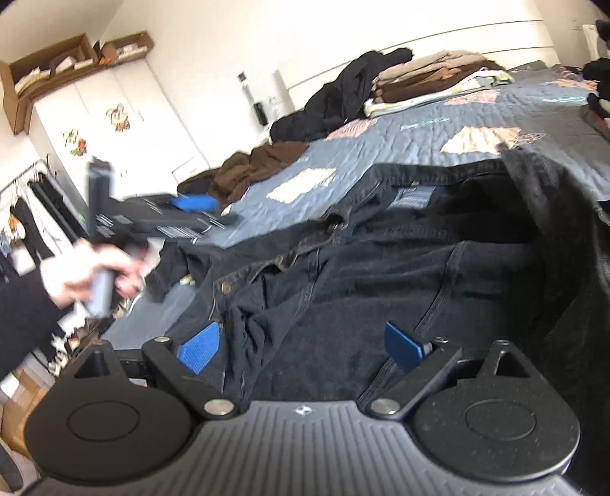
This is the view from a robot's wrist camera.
What's the straight distance from point (105,75) over to point (130,129)?
A: 1.0 m B: 0.6 m
B
Please estimate how far point (146,245) lies from point (215,49).
A: 0.5 m B: 4.5 m C: 2.1 m D: 1.0 m
C
In the actual world, point (331,340) is how far from point (375,217)? A rough figure will do.
0.2 m
How much distance separates the camera from point (130,129)?
A: 4.4 m B: 2.8 m C: 1.7 m
C
What is the distance between the camera and point (331,340)?
A: 0.1 m B: 0.2 m C: 0.3 m
C
What distance is point (215,49) from the camera at?
A: 1.6 m B: 0.9 m
A
depth check: point (375,217) vs point (105,75), which is farther
A: point (375,217) B: point (105,75)
B
